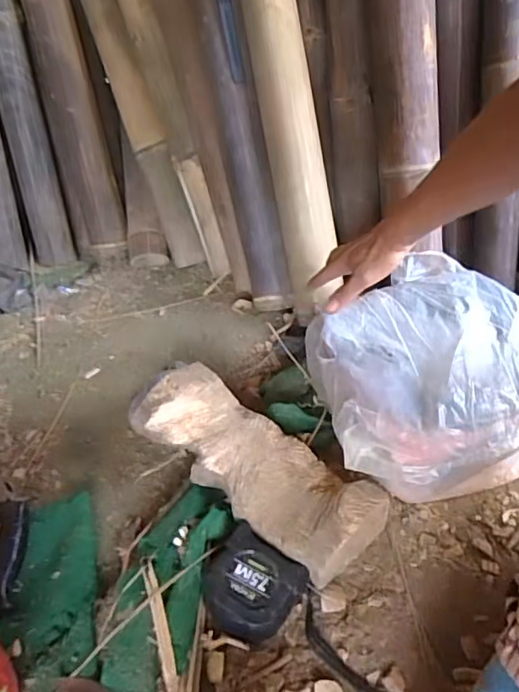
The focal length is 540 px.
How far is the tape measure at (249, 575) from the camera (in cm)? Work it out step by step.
Endpoints: (277, 550), (216, 629)
Actual size ≈ 9.3 cm
Size in the image = sqrt((277 - 216)^2 + (629 - 550)^2) = 100 px
Distance = focal length * actual size / size in the image = 540 * 9.3 / 100 = 50.2 cm
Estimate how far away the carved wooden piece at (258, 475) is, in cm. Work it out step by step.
Endpoints: (158, 376), (364, 550)
Actual size ≈ 29.7 cm
Size in the image = sqrt((364 - 158)^2 + (550 - 376)^2) = 270 px
Distance = focal length * actual size / size in the image = 540 * 29.7 / 270 = 59.4 cm
